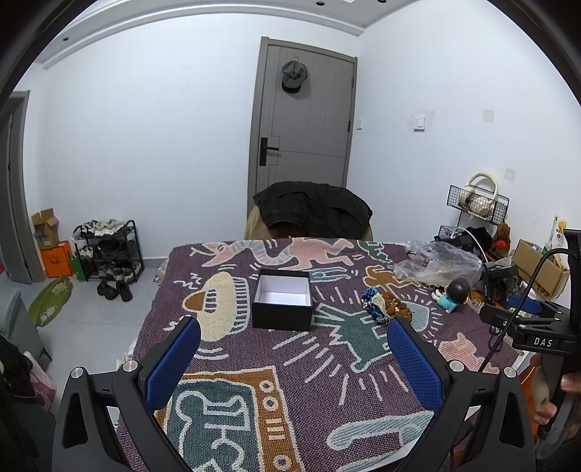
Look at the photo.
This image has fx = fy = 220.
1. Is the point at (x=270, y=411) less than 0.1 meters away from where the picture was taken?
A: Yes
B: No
B
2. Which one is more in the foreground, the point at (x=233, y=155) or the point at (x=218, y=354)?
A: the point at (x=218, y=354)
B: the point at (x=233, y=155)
A
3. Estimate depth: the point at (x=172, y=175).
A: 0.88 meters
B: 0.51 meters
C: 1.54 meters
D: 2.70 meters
C
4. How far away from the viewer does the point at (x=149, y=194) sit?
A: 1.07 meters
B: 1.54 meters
B
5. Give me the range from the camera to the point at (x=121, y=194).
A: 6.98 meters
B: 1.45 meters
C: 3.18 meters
B
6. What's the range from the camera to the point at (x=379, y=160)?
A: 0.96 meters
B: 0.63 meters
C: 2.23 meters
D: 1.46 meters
D
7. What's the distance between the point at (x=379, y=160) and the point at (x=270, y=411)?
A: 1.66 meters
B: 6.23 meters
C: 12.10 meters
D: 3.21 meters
A
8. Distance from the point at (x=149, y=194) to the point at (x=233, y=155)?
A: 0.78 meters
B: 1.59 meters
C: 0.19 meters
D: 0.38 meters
A
